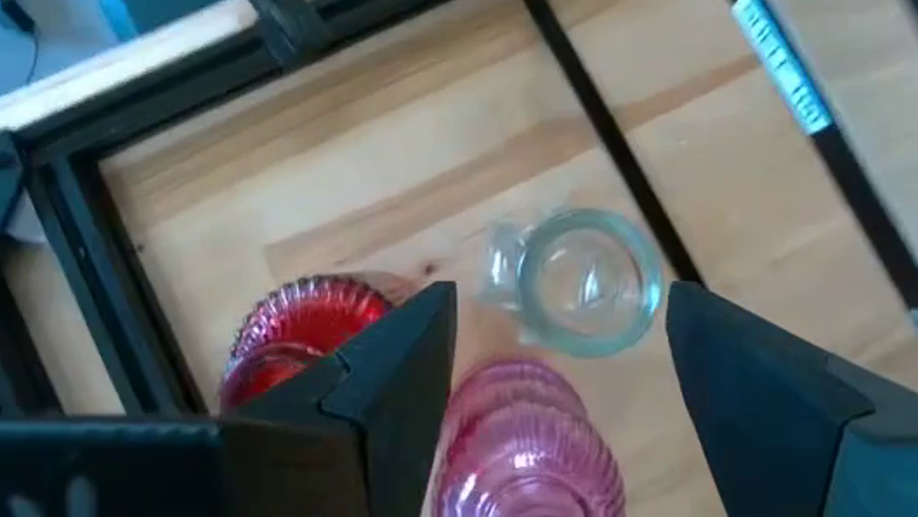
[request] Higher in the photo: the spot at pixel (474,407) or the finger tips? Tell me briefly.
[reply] In the photo, the finger tips appear higher than the spot at pixel (474,407).
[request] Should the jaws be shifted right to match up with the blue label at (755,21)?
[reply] yes
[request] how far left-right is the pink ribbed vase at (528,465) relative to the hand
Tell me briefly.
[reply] For the pink ribbed vase at (528,465): 0.7cm to the left.
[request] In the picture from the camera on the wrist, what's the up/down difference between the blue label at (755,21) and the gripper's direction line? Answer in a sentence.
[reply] Offset is 5.2cm up.
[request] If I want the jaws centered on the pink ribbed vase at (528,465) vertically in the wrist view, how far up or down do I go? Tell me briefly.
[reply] Just 6.7cm down.
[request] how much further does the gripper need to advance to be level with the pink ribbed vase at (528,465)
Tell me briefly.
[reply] About 2.8cm along the axis.
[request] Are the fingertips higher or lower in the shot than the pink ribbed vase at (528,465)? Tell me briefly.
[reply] In the shot, the fingertips appear higher than the pink ribbed vase at (528,465).
